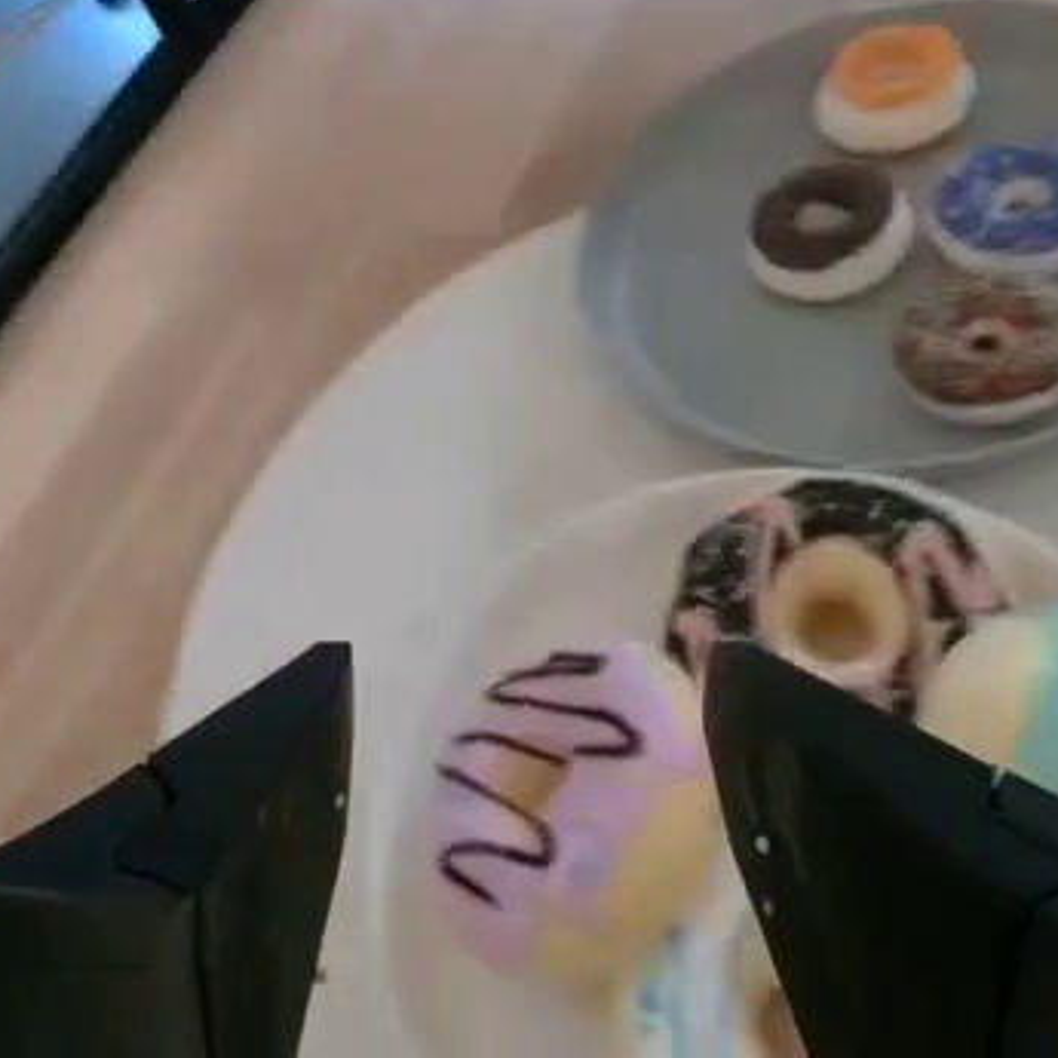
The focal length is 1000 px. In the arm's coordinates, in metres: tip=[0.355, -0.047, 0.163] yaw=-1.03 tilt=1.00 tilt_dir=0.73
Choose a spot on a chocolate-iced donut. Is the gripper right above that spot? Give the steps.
Chocolate-iced donut: pixel (835, 216)
Going straight down, the gripper lands at: (630, 933)
Error right in the picture ≈ 0.091 m
Error up in the picture ≈ 0.215 m
Picture right, in the arm's axes = (cos(yaw), sin(yaw)) = (cos(-1.03), sin(-1.03)) = (0.515, -0.857)
Picture up, in the arm's axes = (-sin(yaw), cos(yaw)) = (0.857, 0.515)
Move = error right × picture right + error up × picture up = 0.091 × (0.515, -0.857) + 0.215 × (0.857, 0.515) = (0.231, 0.033) m
Goal = tip + move = (0.355, -0.047) + (0.231, 0.033) = (0.586, -0.014) m
Distance to move = √(0.231² + 0.033²) = 0.233 m
Lined up (within 0.02 m)? 0.233 ≥ 0.02, so no
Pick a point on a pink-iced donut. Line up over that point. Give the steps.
Pink-iced donut: pixel (575, 829)
Going straight down, the gripper lands at: (630, 933)
Error right in the picture ≈ -0.008 m
Error up in the picture ≈ 0.020 m
Picture right, in the arm's axes = (cos(yaw), sin(yaw)) = (cos(-1.03), sin(-1.03)) = (0.515, -0.857)
Picture up, in the arm's axes = (-sin(yaw), cos(yaw)) = (0.857, 0.515)
Move = error right × picture right + error up × picture up = -0.008 × (0.515, -0.857) + 0.020 × (0.857, 0.515) = (0.013, 0.017) m
Goal = tip + move = (0.355, -0.047) + (0.013, 0.017) = (0.368, -0.030) m
Distance to move = √(0.013² + 0.017²) = 0.021 m
Lined up to begin with (within 0.02 m)? 0.021 ≥ 0.02, so no
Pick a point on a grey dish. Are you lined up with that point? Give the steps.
Grey dish: pixel (759, 366)
Going straight down, the gripper lands at: (630, 933)
Error right in the picture ≈ 0.059 m
Error up in the picture ≈ 0.177 m
Picture right, in the arm's axes = (cos(yaw), sin(yaw)) = (cos(-1.03), sin(-1.03)) = (0.515, -0.857)
Picture up, in the arm's axes = (-sin(yaw), cos(yaw)) = (0.857, 0.515)
Move = error right × picture right + error up × picture up = 0.059 × (0.515, -0.857) + 0.177 × (0.857, 0.515) = (0.182, 0.041) m
Goal = tip + move = (0.355, -0.047) + (0.182, 0.041) = (0.537, -0.006) m
Distance to move = √(0.182² + 0.041²) = 0.187 m
Lined up (within 0.02 m)? 0.187 ≥ 0.02, so no
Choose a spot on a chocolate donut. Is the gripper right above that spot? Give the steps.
Chocolate donut: pixel (992, 341)
Going straight down, the gripper lands at: (630, 933)
Error right in the picture ≈ 0.119 m
Error up in the picture ≈ 0.153 m
Picture right, in the arm's axes = (cos(yaw), sin(yaw)) = (cos(-1.03), sin(-1.03)) = (0.515, -0.857)
Picture up, in the arm's axes = (-sin(yaw), cos(yaw)) = (0.857, 0.515)
Move = error right × picture right + error up × picture up = 0.119 × (0.515, -0.857) + 0.153 × (0.857, 0.515) = (0.192, -0.023) m
Goal = tip + move = (0.355, -0.047) + (0.192, -0.023) = (0.547, -0.070) m
Distance to move = √(0.192² + (-0.023)²) = 0.193 m
Lined up (within 0.02 m)? 0.193 ≥ 0.02, so no
